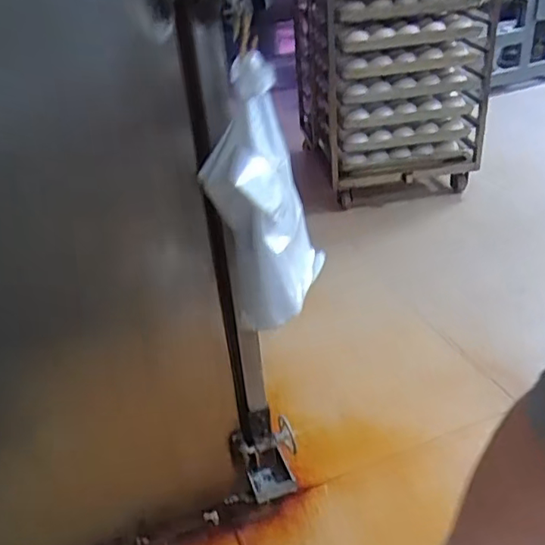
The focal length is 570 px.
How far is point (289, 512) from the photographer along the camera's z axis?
1.285m

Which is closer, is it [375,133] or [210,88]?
[210,88]

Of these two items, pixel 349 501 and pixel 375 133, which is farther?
pixel 375 133

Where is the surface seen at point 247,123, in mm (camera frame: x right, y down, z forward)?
(-36, -214, 818)

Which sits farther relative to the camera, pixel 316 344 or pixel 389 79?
pixel 389 79

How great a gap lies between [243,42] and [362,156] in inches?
61.21

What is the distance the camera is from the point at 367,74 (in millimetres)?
2130

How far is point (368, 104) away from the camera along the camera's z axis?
2.195m

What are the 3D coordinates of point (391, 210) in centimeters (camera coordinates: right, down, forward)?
(49.3, -25.8, 235.3)

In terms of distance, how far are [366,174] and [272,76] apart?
1587 mm

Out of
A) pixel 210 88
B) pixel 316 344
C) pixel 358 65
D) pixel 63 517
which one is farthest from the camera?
pixel 358 65

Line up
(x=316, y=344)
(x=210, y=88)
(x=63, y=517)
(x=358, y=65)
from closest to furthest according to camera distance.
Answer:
(x=210, y=88)
(x=63, y=517)
(x=316, y=344)
(x=358, y=65)

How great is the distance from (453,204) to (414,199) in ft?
0.577

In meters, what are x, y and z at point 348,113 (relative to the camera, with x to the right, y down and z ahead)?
(0.294, -0.613, 2.200)

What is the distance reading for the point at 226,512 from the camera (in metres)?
1.295

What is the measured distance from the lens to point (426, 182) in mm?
2392

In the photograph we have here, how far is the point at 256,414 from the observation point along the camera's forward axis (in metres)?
1.174

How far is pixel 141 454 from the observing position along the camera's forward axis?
4.118 ft

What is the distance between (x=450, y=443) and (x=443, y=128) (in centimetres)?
137.0

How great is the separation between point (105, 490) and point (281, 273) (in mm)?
657

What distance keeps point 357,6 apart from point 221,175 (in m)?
1.427

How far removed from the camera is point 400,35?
6.772 ft

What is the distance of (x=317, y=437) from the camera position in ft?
4.606
